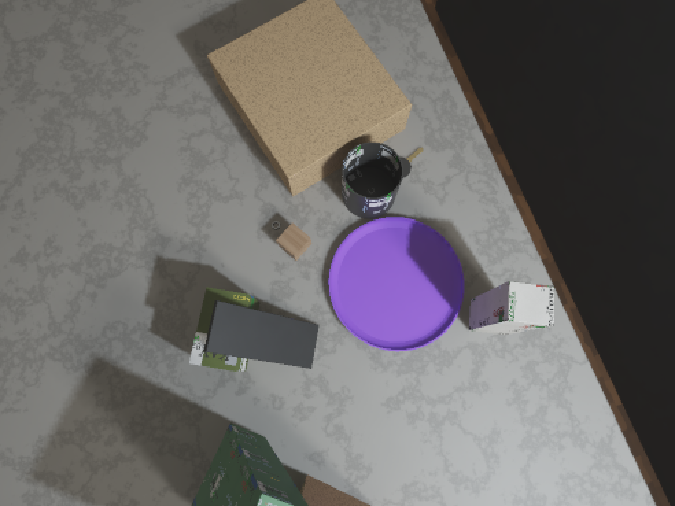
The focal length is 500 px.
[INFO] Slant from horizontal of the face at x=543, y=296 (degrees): 0
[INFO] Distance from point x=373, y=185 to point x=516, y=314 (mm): 247
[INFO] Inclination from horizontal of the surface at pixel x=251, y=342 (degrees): 44
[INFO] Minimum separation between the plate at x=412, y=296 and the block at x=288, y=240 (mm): 33
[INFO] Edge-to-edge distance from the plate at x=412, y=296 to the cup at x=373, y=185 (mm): 5
